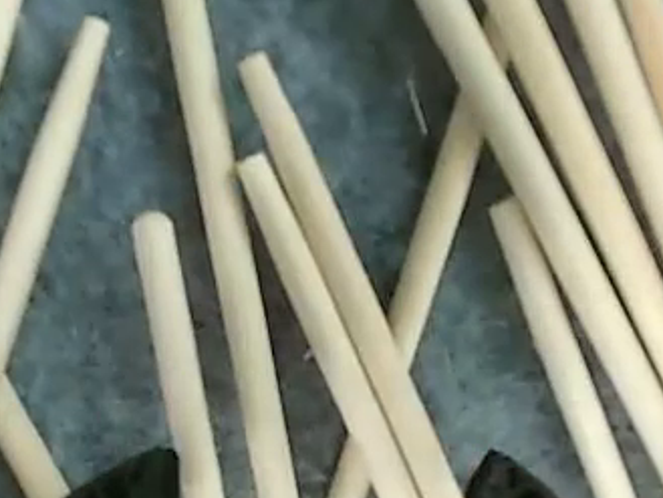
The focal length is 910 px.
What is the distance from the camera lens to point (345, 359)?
130 mm

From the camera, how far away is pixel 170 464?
0.118 m

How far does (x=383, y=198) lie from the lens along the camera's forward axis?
0.135 metres

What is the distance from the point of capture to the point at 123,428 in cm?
13.1

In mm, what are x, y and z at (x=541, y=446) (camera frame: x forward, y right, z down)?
(143, 32, 31)

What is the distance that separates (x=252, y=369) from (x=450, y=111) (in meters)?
0.047

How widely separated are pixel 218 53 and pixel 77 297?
4.0cm

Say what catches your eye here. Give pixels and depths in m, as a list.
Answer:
- crossed chopsticks [234,329]: 0.131 m

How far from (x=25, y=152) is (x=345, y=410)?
0.059 meters

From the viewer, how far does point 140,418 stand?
132 millimetres

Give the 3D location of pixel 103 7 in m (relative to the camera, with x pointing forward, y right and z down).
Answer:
(0.126, -0.032, -0.033)

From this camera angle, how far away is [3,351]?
12.3 centimetres

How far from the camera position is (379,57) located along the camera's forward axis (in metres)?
0.133

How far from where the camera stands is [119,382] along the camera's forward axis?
131 millimetres
